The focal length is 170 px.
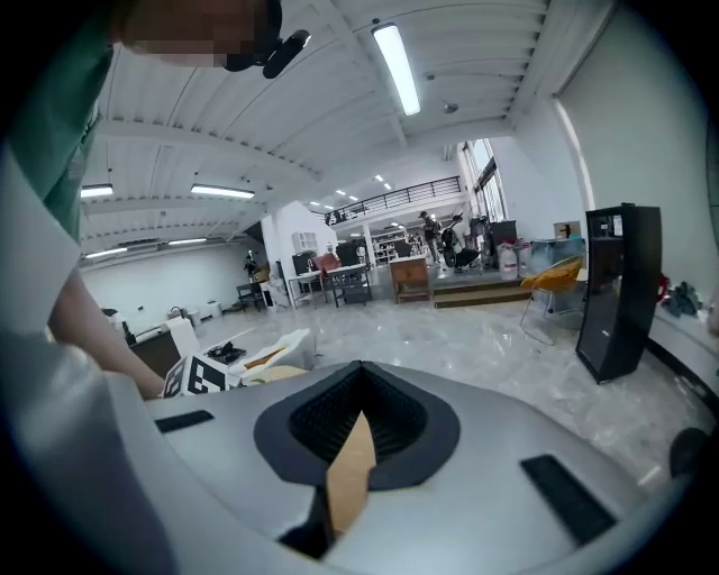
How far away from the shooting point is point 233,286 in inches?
222.21

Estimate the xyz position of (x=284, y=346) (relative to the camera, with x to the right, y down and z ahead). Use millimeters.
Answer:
(-879, 777, 1746)

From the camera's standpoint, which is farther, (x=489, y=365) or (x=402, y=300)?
(x=402, y=300)

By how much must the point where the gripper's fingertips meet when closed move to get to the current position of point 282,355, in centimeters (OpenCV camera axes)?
(-64.4, 58.0, 113.2)

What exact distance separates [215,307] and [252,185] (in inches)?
186.82

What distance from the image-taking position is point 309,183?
3597 millimetres

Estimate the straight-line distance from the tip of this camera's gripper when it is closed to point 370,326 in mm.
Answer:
2384

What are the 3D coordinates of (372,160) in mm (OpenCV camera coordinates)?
(196, -2328, 2953)

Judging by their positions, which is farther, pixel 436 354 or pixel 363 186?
pixel 363 186

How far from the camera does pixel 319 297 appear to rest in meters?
4.684

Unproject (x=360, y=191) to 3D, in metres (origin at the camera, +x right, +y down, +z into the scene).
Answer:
(-0.087, -3.126, 5.742)

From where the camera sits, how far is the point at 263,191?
3504mm

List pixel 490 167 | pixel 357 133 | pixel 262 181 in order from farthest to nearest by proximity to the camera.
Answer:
1. pixel 490 167
2. pixel 262 181
3. pixel 357 133

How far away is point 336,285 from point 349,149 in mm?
2907

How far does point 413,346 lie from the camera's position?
1658 mm

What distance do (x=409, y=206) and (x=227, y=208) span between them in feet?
18.869

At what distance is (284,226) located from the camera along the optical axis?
4.503 metres

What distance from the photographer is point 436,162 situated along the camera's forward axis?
516.7 cm

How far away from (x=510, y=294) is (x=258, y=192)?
5.439 metres

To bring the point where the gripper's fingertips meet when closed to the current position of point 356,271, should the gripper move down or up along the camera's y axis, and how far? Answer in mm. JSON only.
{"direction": "up", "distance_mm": 191}

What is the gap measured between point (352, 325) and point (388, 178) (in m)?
5.448

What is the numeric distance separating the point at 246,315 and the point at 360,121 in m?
5.542

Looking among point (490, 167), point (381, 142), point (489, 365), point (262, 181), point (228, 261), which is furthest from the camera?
point (228, 261)

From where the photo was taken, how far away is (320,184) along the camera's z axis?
11.683 ft

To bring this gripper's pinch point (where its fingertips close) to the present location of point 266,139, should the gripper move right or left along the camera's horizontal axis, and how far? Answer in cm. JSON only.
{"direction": "left", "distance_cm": 143.3}

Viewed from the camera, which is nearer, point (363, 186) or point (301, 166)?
point (301, 166)

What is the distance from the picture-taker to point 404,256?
3199 mm
